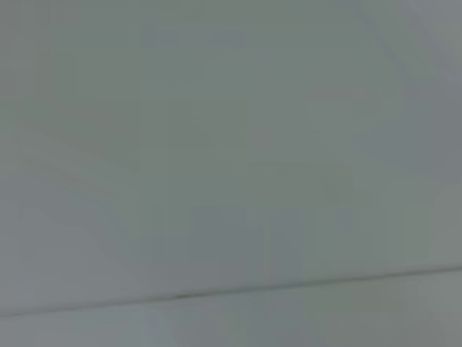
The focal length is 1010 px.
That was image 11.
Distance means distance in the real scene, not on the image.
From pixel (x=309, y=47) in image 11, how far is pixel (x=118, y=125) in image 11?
5.0 inches or so.
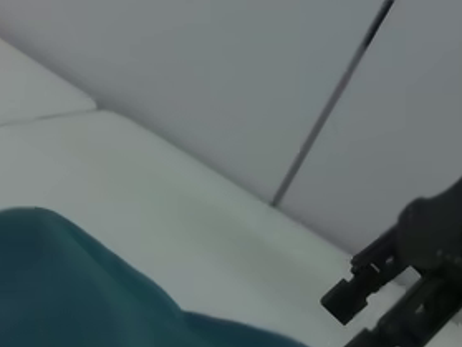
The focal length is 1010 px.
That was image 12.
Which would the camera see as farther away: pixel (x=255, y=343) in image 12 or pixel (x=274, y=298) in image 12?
That's pixel (x=274, y=298) in image 12.
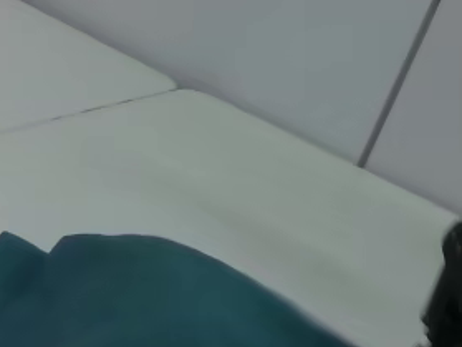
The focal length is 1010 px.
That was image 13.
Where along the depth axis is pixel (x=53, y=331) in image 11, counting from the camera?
It's about 13.0 inches away.
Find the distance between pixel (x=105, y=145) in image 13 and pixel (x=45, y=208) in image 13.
They're about 5.4 inches apart.
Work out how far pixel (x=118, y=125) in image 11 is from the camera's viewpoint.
Its depth is about 16.7 inches.
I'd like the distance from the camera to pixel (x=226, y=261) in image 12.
Close to 28.2 inches.
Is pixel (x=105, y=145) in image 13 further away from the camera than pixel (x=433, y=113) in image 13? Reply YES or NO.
NO
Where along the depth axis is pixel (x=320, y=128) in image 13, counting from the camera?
Maybe 35.7 inches.
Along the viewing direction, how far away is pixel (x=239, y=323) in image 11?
It's about 14.0 inches away.
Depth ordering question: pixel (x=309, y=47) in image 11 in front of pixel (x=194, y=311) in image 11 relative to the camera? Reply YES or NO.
NO
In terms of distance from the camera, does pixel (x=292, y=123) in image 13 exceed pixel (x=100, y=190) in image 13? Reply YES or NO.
YES
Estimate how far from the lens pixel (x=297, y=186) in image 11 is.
Around 16.6 inches.
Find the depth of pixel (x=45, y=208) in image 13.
I'd say 23.8 inches.
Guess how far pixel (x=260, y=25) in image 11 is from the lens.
Close to 20.2 inches.
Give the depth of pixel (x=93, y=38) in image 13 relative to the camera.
It's 38.6 inches away.
